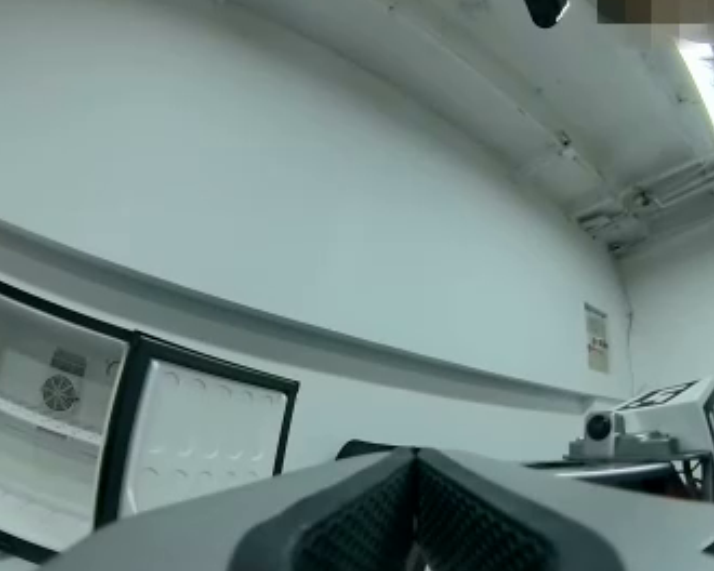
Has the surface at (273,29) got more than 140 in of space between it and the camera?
no
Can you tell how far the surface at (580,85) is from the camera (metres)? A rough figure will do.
1.64 m
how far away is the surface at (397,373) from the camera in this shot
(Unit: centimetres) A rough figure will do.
144 cm
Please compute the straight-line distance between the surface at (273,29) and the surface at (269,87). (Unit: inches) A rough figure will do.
19 in
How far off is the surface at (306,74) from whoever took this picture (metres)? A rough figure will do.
1.59 m
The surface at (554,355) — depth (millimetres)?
1884 mm
